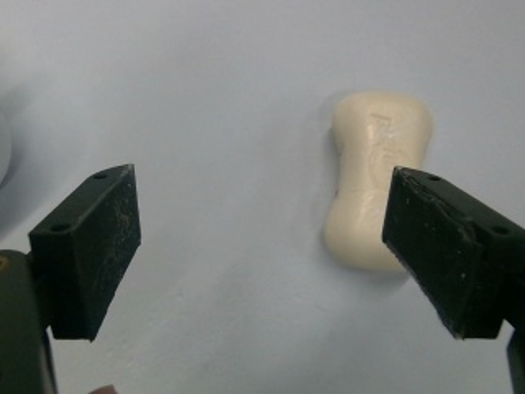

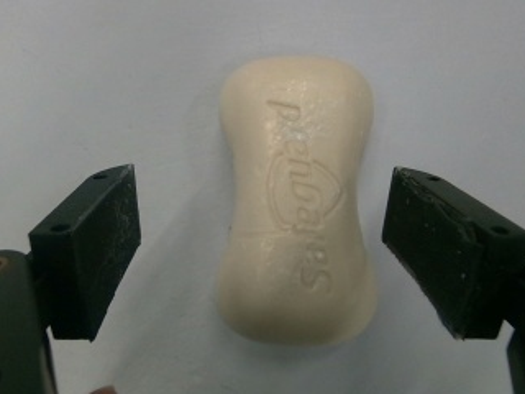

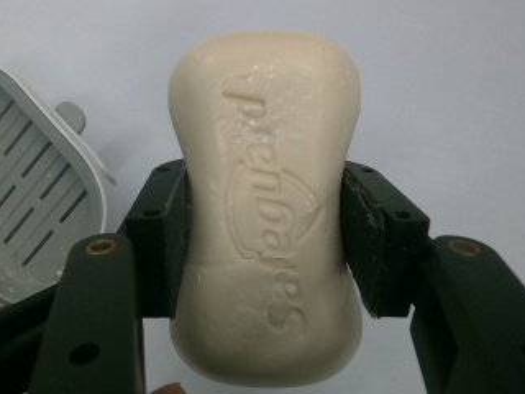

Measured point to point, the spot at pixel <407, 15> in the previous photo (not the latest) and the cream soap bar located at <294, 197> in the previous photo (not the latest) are 9.6 centimeters apart.
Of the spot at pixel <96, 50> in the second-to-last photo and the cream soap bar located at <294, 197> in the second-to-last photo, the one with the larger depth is the spot at pixel <96, 50> in the second-to-last photo.
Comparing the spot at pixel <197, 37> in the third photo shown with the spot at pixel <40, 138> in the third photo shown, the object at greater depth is the spot at pixel <197, 37> in the third photo shown.
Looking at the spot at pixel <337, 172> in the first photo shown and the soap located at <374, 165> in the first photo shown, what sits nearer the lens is the soap located at <374, 165> in the first photo shown.
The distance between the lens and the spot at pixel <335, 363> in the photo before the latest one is 13.3 centimeters.
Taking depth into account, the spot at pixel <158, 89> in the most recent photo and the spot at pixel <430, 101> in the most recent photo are 16.9 centimeters apart.
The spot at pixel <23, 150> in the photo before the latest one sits 13.9 centimeters from the camera.
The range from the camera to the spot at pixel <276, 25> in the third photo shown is 22.9 centimeters.
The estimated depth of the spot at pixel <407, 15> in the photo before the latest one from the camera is 14.6 centimeters.
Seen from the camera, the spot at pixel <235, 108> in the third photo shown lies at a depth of 7.8 centimeters.
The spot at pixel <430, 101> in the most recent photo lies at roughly 22.3 centimeters from the camera.
